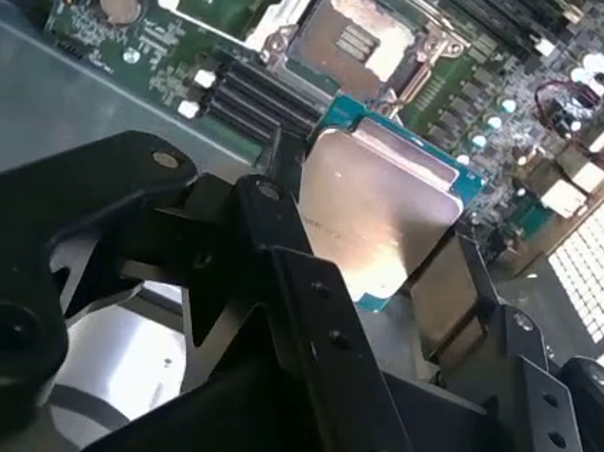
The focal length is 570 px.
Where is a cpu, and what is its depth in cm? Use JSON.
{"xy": [380, 216], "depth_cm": 14.4}
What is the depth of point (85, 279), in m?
0.092
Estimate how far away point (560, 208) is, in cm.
33.5
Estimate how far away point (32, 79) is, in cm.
27.6
